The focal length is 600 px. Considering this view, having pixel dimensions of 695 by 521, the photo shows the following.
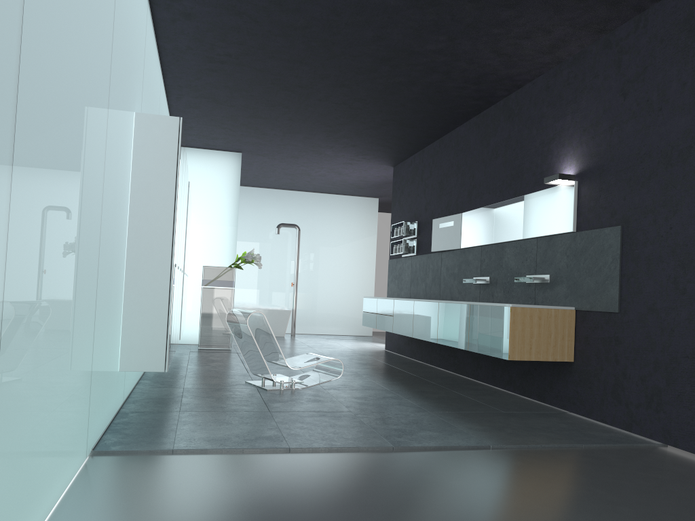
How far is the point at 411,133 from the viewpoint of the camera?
985 centimetres

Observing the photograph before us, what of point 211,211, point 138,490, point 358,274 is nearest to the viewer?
point 138,490

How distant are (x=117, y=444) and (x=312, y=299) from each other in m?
11.9

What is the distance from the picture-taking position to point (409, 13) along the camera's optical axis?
571cm

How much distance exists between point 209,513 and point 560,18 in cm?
521

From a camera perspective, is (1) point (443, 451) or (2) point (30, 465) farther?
(1) point (443, 451)

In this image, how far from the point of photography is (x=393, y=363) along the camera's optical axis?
9.88m

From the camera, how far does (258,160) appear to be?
40.9 ft

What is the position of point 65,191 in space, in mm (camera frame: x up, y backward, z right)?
(381, -2796, -1310)

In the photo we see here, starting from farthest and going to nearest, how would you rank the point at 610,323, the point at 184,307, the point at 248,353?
the point at 184,307
the point at 248,353
the point at 610,323

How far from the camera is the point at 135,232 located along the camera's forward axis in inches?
202

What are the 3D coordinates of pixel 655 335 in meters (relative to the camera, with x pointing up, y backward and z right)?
(-0.52, -5.08, 2.60)

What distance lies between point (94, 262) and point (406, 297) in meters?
8.05

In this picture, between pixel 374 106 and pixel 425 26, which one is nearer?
pixel 425 26

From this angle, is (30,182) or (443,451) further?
(443,451)

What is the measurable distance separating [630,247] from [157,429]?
434 cm

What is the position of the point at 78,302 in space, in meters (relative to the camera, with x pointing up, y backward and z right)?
(-0.15, -3.24, -1.45)

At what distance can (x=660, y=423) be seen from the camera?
196 inches

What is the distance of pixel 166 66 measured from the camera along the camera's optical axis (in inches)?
290

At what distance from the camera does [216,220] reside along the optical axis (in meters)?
11.6

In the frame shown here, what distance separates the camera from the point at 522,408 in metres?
6.28

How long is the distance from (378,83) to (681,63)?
361 cm

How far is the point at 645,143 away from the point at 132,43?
174 inches
